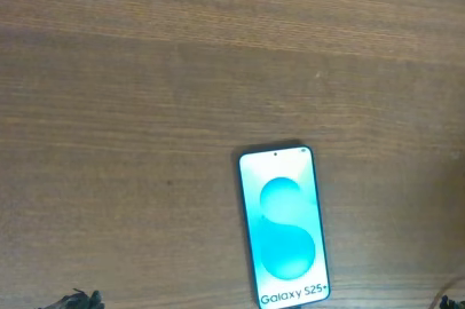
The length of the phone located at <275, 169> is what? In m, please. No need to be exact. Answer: 0.16 m
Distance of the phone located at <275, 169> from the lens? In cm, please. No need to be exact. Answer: 36 cm
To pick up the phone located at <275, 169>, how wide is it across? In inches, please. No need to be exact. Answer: 3 in
